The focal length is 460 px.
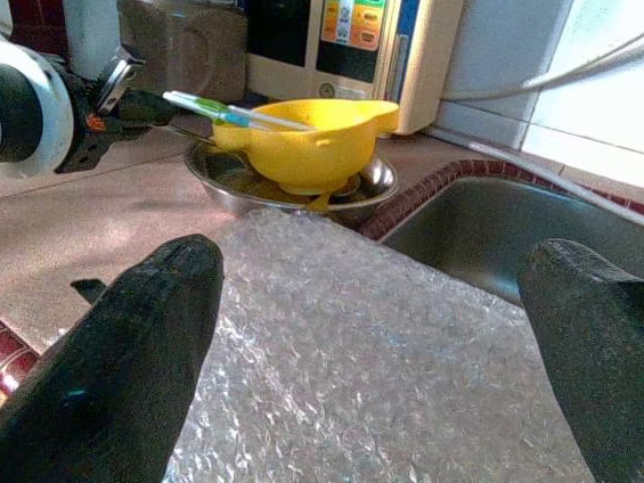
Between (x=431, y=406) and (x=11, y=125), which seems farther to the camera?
(x=11, y=125)

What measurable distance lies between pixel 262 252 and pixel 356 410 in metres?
0.093

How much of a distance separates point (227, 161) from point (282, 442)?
24.6 cm

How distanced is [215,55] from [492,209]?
1.136 feet

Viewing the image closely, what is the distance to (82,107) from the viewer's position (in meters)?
0.259

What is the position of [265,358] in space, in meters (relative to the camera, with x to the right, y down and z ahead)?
(-0.022, 0.045, 0.181)

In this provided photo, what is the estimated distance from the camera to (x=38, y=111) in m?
0.240

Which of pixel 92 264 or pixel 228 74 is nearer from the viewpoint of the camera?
pixel 92 264

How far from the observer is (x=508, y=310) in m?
0.206

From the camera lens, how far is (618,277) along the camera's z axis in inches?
2.97

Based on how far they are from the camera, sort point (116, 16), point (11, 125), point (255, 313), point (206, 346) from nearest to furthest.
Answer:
point (206, 346)
point (255, 313)
point (11, 125)
point (116, 16)

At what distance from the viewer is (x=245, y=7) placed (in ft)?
1.675

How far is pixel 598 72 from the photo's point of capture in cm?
49.5

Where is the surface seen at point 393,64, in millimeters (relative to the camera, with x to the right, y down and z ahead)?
(72, -176, 451)

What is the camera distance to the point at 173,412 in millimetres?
76

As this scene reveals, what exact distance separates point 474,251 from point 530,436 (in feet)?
1.287

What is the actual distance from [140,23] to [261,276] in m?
0.380

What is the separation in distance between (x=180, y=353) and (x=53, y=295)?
0.186 meters

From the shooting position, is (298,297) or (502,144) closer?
(298,297)

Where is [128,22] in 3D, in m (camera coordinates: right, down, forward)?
(-0.202, -0.229, 0.478)

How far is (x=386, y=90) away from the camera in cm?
46.5

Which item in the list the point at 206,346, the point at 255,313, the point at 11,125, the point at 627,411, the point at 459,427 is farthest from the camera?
the point at 11,125

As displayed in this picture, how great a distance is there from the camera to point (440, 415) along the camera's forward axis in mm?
164
